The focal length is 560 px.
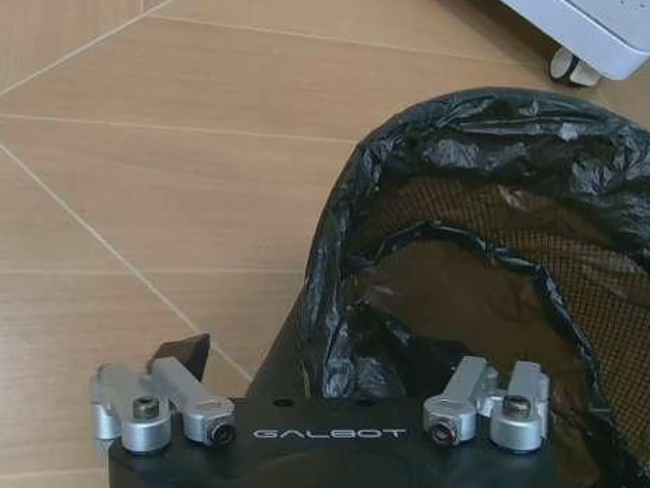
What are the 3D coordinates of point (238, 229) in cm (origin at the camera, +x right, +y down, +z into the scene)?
(-7.3, -1.2, 46.4)

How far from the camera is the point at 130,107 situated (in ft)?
1.579

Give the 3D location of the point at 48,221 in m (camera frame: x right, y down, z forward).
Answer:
(-0.215, -0.017, 0.415)

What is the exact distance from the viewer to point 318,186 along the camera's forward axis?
0.507m

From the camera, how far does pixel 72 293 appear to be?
1.307ft

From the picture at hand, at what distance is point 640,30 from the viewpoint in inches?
22.54

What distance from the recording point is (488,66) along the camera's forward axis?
0.657 meters

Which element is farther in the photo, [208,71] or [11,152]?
[208,71]

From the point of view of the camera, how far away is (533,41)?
705 mm

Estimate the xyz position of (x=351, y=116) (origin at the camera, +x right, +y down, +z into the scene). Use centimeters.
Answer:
(2.5, -12.9, 55.7)

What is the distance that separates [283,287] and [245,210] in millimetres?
76

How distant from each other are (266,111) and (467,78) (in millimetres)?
254

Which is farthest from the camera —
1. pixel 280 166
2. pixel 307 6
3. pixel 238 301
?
pixel 307 6

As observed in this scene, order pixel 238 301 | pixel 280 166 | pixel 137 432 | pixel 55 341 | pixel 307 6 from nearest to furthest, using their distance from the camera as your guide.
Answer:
pixel 137 432 < pixel 55 341 < pixel 238 301 < pixel 280 166 < pixel 307 6

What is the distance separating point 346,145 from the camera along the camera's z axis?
0.539 m

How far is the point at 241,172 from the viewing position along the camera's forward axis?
1.602 ft

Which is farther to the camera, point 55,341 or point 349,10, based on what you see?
point 349,10

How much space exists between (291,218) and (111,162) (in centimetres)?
16.0

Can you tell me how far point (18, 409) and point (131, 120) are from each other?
0.253 m

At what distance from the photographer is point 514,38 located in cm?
69.6

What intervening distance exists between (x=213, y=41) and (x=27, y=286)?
30.0 centimetres

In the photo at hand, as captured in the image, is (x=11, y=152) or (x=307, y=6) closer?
(x=11, y=152)

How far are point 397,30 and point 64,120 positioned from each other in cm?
38.3
